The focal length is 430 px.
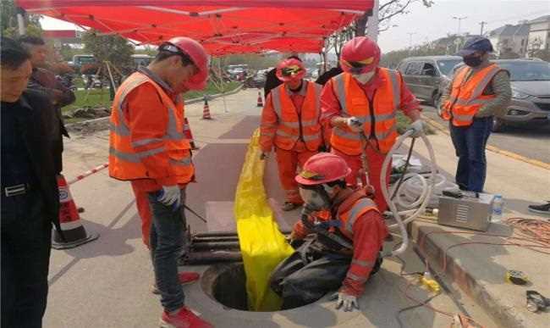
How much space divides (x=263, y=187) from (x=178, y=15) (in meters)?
2.92

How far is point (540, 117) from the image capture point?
9.28 m

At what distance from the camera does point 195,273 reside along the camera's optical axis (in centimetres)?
351

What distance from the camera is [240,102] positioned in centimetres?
2103

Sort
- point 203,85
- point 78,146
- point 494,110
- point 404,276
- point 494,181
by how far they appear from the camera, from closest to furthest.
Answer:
point 203,85
point 404,276
point 494,110
point 494,181
point 78,146

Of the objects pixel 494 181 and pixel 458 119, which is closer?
pixel 458 119

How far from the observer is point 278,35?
828cm

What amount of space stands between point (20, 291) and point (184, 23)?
19.0 feet

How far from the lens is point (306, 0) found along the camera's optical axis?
15.5ft

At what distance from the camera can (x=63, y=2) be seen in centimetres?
498

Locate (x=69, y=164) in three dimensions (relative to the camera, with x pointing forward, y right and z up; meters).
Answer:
(7.47, -3.57, -0.01)

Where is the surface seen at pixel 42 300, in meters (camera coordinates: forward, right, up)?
(2.36, -1.28, -0.75)

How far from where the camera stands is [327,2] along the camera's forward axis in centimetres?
472

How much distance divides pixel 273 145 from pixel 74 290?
2793mm

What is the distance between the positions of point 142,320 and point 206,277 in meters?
0.71

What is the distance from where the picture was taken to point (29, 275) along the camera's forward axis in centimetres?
226

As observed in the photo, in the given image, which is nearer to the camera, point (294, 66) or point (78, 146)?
point (294, 66)

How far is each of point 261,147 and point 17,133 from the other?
10.9 ft

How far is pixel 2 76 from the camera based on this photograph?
6.41 feet

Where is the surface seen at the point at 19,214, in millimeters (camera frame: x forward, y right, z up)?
(2133, -1272, -248)

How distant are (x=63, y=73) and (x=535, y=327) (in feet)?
18.8

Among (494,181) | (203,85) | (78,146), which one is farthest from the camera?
(78,146)

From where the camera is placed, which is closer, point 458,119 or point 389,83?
point 389,83
